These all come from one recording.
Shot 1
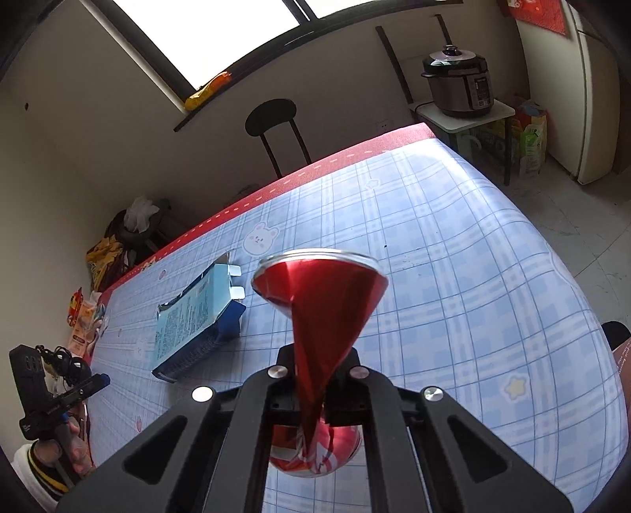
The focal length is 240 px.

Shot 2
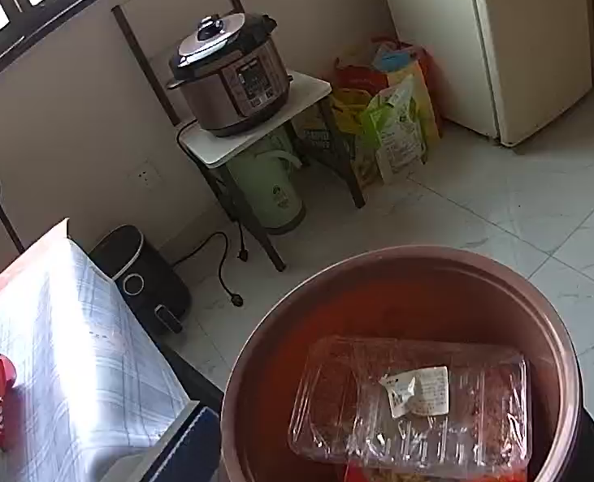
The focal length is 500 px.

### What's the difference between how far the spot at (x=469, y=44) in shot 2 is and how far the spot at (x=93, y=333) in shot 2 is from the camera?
around 33.5in

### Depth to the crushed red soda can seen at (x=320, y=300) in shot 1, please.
around 3.1in

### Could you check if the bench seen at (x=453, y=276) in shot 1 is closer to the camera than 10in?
yep

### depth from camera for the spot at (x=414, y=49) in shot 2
around 59.5in

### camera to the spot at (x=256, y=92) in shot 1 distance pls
around 34.1in

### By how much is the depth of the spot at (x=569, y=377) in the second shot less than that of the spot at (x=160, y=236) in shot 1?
38.2in

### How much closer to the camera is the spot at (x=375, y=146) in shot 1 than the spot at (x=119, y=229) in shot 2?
48.9in

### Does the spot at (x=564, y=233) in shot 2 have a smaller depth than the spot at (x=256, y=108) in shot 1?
nope

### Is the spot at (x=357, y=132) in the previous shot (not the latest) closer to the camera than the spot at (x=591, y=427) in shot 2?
nope

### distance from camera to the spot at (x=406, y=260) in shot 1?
around 7.7in

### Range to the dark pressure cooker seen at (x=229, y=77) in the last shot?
around 45.4in

